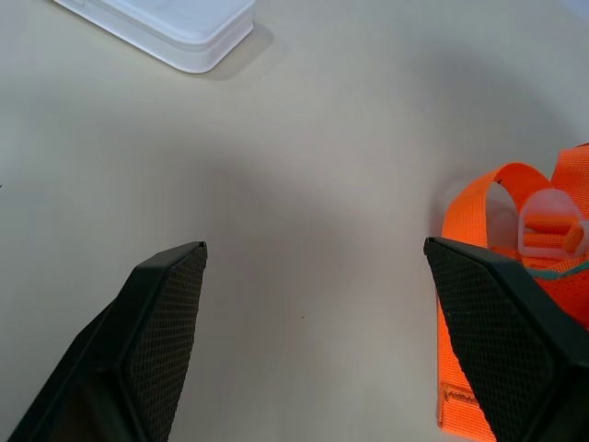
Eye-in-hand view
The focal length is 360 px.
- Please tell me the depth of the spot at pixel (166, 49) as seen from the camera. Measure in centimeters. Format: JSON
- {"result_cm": 18.2}
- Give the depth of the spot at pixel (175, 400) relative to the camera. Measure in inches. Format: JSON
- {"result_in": 3.0}
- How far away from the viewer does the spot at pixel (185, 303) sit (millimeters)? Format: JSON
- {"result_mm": 83}
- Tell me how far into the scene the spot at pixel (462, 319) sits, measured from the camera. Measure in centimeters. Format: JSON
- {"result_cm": 8.2}
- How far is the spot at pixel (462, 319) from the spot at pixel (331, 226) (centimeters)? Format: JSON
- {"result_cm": 9.7}
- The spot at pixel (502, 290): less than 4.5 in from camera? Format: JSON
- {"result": true}
